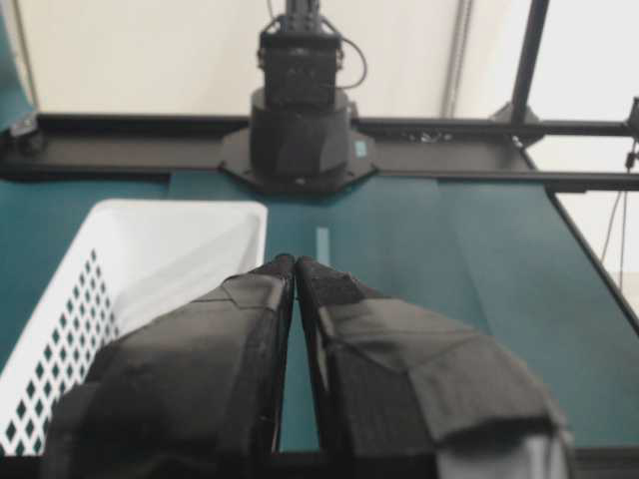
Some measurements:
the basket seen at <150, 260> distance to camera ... 0.5 m
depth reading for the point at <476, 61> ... 1.4 m
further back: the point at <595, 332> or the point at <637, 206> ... The point at <637, 206>
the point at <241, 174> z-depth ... 0.8 m
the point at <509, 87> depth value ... 1.5 m
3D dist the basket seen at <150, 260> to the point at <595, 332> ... 0.4 m
